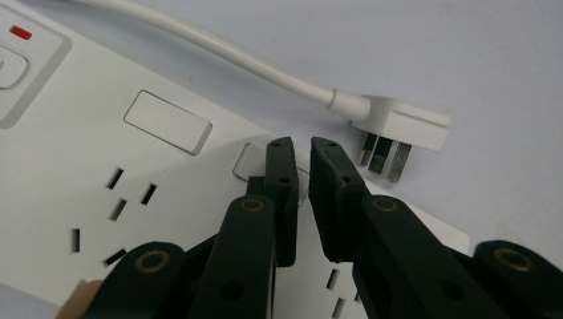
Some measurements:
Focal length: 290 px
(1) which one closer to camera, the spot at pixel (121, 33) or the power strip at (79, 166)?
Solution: The power strip at (79, 166) is closest.
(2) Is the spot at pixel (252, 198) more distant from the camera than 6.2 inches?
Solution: No.
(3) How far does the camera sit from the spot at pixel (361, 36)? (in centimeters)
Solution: I'd say 16 centimeters.
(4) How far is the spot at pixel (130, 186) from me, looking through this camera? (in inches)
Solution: 4 inches, roughly.
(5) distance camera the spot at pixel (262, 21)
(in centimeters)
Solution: Looks like 15 centimeters.
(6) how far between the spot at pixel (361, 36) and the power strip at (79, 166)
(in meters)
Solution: My estimate is 0.15 meters.
